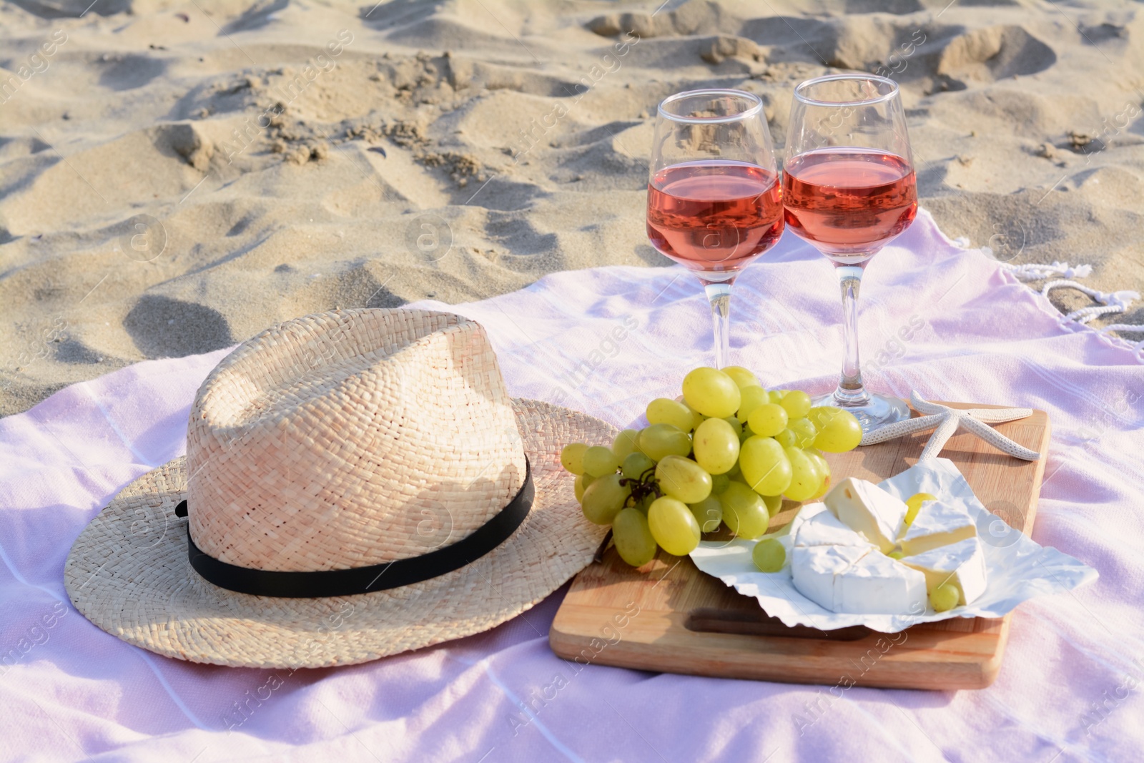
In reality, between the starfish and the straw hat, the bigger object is the straw hat.
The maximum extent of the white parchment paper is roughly 0.197 metres.
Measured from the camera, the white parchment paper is 0.896 metres away.
